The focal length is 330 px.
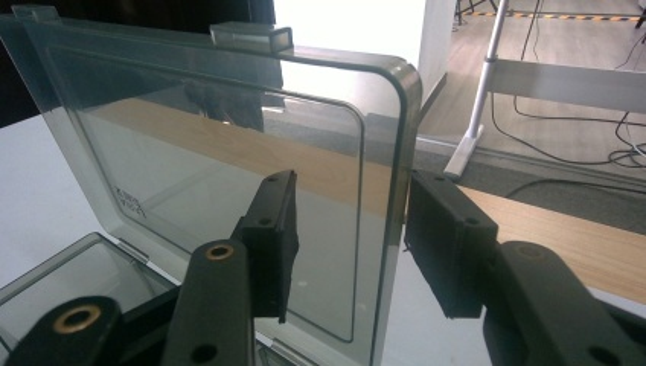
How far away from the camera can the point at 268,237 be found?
75 mm

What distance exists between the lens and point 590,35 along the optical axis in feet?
9.99

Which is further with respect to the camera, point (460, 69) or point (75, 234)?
point (460, 69)

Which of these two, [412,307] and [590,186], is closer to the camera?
[412,307]

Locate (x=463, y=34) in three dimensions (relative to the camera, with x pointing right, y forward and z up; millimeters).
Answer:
(1410, 3282, 1475)

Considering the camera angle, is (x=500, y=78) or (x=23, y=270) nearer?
(x=23, y=270)

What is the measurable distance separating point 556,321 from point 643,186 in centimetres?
179.9

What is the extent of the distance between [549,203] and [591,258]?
3.997 ft

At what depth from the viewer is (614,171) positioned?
1.42m

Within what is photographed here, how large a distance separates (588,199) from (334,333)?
1532mm

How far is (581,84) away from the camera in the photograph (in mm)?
1311

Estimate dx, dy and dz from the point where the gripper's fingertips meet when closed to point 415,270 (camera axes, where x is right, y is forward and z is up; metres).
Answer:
(0.056, 0.119, -0.055)

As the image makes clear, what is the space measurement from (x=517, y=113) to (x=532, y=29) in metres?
1.88

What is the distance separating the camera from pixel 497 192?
1.33 meters

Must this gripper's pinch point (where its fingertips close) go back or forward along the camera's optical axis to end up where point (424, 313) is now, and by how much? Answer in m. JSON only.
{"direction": "forward", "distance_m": 0.093}

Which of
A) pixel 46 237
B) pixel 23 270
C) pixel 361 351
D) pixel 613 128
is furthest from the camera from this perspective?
pixel 613 128

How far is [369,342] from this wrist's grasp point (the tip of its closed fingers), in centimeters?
7.5

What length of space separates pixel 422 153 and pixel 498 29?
584 mm

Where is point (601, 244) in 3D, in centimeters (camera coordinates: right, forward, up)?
(22.5, 26.6, -5.1)

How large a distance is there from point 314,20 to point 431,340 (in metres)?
1.68

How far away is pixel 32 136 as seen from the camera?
42.2cm

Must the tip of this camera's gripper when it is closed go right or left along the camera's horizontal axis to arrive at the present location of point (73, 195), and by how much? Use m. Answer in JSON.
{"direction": "left", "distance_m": 0.251}

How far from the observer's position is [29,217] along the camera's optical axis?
0.30 meters

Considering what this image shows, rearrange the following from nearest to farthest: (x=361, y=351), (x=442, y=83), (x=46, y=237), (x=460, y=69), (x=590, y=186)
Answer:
1. (x=361, y=351)
2. (x=46, y=237)
3. (x=590, y=186)
4. (x=442, y=83)
5. (x=460, y=69)

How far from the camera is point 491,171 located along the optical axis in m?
1.44

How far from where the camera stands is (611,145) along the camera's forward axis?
1578 millimetres

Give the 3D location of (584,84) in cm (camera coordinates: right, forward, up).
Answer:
(104.2, 130.8, 38.9)
